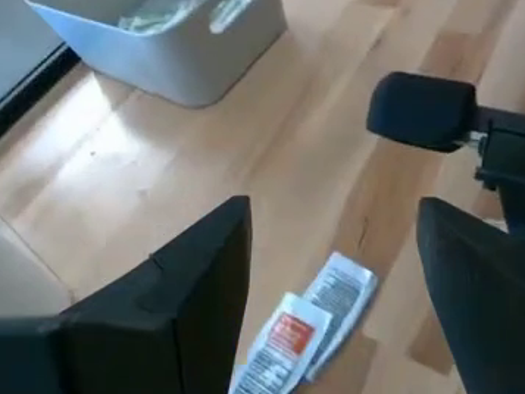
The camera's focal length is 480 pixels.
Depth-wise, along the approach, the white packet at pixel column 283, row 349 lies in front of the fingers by 94 mm.
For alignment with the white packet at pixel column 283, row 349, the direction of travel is left.
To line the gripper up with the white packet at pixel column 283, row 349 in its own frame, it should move 18 mm left and 127 mm down.
